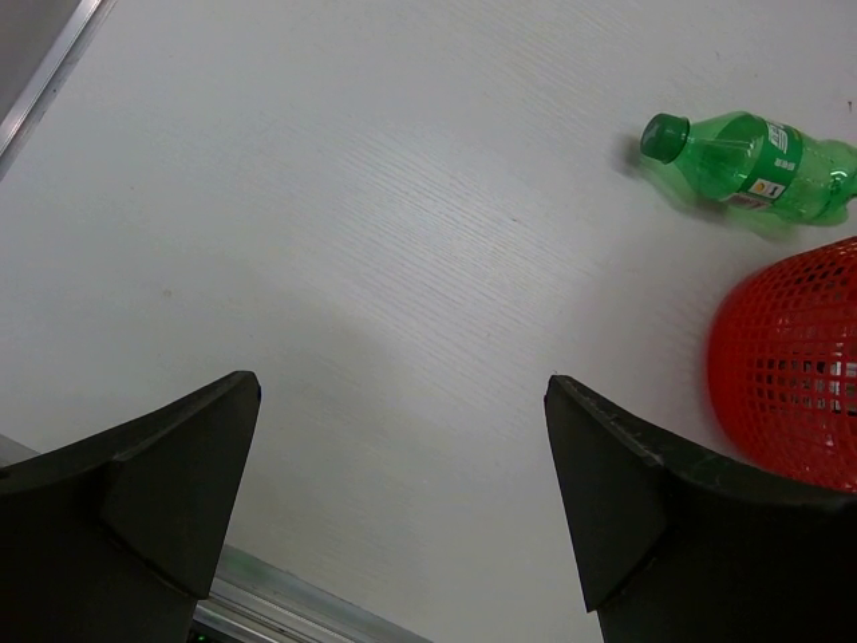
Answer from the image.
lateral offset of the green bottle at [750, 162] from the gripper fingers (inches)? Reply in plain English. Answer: Measured left/right from the fingertips, the green bottle at [750, 162] sits 8.8 in to the right.
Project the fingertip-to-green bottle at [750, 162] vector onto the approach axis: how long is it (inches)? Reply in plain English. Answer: The axial distance from the jaws to the green bottle at [750, 162] is 8.8 in.
